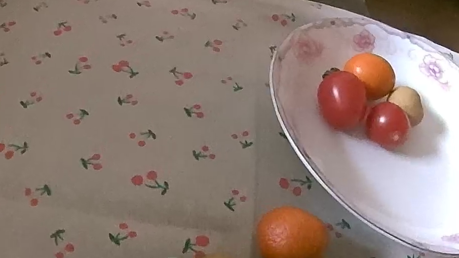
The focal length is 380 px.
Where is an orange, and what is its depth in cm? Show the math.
Position in the image: (293, 238)
Endpoints: (256, 225), (325, 250)
Size in pixels = sqrt((325 - 256)^2 + (250 - 225)^2) = 73 px
Physical size: about 3.4 cm
Distance from the camera = focal length * physical size / size in pixels = 380 * 3.4 / 73 = 17.7 cm
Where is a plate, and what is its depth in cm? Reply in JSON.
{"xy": [445, 192], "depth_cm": 22.0}
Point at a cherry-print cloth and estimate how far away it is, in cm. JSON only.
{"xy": [87, 131], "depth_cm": 20.5}
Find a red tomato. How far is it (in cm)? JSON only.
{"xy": [340, 92], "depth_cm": 21.4}
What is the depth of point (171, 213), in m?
0.19
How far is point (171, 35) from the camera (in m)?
0.26
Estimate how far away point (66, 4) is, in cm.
26.3
